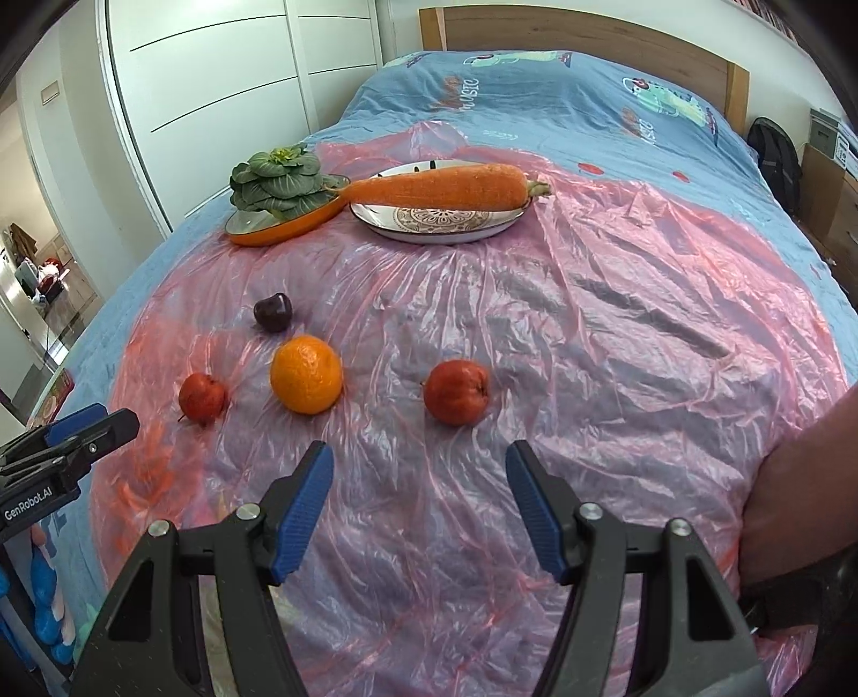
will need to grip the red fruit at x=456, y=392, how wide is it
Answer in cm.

About 3.3 cm across.

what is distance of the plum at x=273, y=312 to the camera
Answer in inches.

It's about 8.8 in away.

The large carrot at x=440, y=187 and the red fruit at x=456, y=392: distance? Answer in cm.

It comes to 21.9 cm.

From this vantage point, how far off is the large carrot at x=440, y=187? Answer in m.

The camera is 0.282 m from the large carrot at x=440, y=187.

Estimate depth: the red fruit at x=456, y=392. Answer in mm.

Approximately 155 mm.

